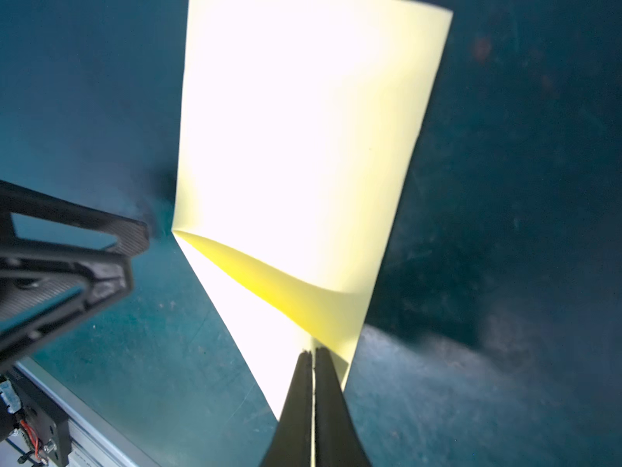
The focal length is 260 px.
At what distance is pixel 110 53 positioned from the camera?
0.133 metres

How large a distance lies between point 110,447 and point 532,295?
13.67 inches

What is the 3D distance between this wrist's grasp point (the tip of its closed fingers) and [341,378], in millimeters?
36

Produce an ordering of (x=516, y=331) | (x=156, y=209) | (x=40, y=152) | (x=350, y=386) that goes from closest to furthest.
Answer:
(x=516, y=331)
(x=350, y=386)
(x=156, y=209)
(x=40, y=152)

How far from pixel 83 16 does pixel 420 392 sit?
242 mm

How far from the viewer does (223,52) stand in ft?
0.336

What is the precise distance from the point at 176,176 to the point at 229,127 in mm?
46

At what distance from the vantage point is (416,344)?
0.350 ft

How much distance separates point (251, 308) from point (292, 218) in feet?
0.177

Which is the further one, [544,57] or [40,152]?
[40,152]

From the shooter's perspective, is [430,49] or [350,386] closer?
[430,49]

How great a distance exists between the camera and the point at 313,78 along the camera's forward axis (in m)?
0.090

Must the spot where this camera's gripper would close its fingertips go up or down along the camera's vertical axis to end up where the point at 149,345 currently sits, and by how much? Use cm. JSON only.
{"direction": "down", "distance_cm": 2.8}

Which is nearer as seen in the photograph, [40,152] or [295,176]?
[295,176]

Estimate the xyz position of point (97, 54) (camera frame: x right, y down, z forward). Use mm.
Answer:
(-119, -93, 137)

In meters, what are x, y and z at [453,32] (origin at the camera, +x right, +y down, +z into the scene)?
(0.043, -0.056, 0.076)

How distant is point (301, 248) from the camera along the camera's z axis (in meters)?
0.112

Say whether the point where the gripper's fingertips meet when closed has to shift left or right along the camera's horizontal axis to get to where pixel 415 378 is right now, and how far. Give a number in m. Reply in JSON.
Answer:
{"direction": "right", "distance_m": 0.045}

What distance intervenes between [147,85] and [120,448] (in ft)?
0.949

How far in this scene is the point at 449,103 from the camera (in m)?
0.081

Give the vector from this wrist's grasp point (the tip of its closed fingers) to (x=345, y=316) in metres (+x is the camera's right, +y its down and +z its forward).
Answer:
(0.018, -0.012, 0.017)

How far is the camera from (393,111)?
0.086 m

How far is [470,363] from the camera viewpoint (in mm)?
100

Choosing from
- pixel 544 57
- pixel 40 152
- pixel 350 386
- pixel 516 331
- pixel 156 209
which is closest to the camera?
pixel 544 57

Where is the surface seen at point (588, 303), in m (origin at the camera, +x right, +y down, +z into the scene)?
(0.084, 0.020, 0.082)

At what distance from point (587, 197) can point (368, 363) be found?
0.092m

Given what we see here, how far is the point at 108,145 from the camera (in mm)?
153
